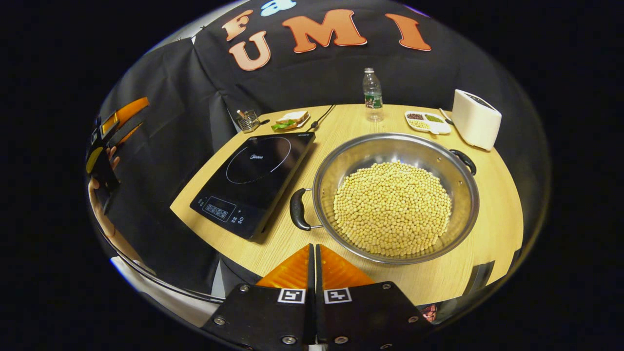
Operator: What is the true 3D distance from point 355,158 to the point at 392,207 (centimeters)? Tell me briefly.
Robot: Straight-line distance, point 355,158 to the point at 392,207: 13.5 centimetres.
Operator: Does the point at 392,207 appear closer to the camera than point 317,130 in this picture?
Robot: yes
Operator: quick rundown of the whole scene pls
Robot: A fisheye view from a gripper with orange fingers looks over a light wood-look table with dark cloth behind it. On the table are a big metal pan full of small pale round pieces, a black Midea cooktop, a clear bottle, a white appliance and a few small food items. Large colored letters are on the dark backdrop.
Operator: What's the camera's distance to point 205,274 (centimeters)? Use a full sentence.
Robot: The scene depth at point 205,274 is 63.9 centimetres.
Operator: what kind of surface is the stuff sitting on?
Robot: It's all on a light wood-look tabletop.
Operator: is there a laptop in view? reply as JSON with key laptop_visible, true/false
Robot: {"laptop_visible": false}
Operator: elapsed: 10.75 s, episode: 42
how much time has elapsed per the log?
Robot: The elapsed time is 10.75 s.
